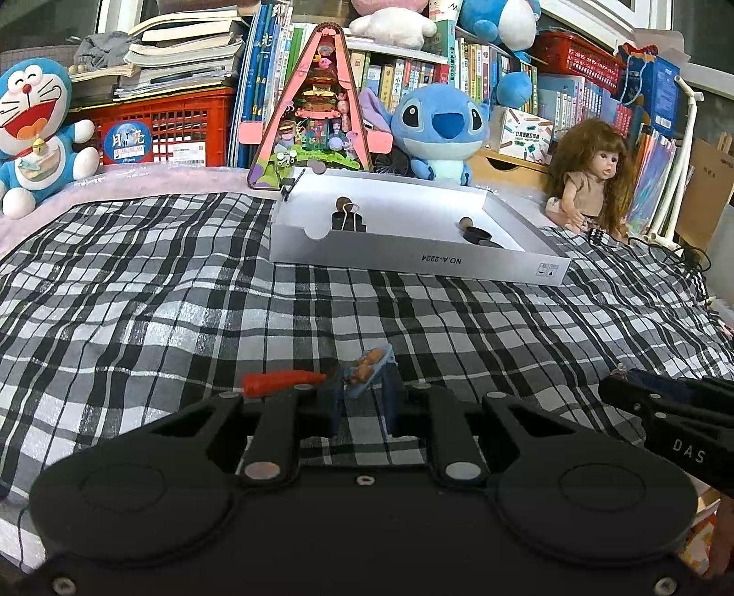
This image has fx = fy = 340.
Question: What's the distance to the spot at pixel (113, 424) from the camera position, in centimeters? Answer in a sentence.
Answer: In this image, the depth of the spot at pixel (113, 424) is roughly 12.9cm.

Question: How much is the distance from the spot at pixel (113, 424) to the spot at pixel (142, 276), in centimeters? Answer in a sentence.
Answer: Measured in 3D, the distance from the spot at pixel (113, 424) to the spot at pixel (142, 276) is 14.5cm.

Question: the depth at the spot at pixel (582, 400), in centimeters? Answer in a sentence.
Answer: The spot at pixel (582, 400) appears at a camera distance of 19.7cm.

Question: the spot at pixel (484, 332) or the spot at pixel (166, 182) nearer to camera
Answer in a sentence.
Answer: Depth-wise, of the spot at pixel (484, 332) and the spot at pixel (166, 182), the nearer is the spot at pixel (484, 332).

